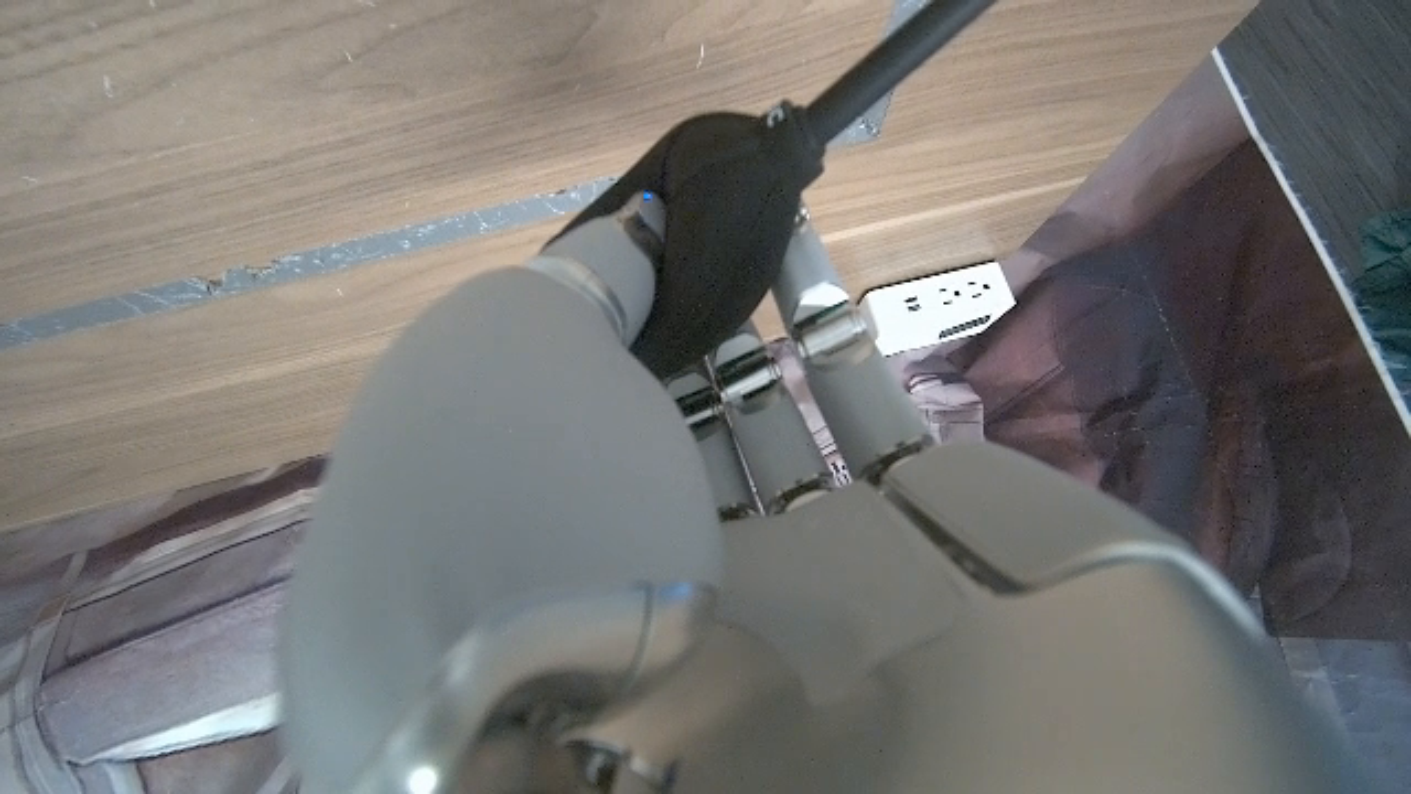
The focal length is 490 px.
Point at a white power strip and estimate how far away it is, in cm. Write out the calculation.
Location: (933, 309)
Opposite edges: (932, 277), (946, 339)
Apparent span = sqrt((946 - 932)^2 + (339 - 277)^2) = 64 px
Actual span: about 6.3 cm
Depth = focal length * actual span / apparent span = 490 * 6.3 / 64 = 48.2 cm
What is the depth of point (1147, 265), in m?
0.528
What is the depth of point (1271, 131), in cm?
47.4
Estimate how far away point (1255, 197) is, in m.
0.474
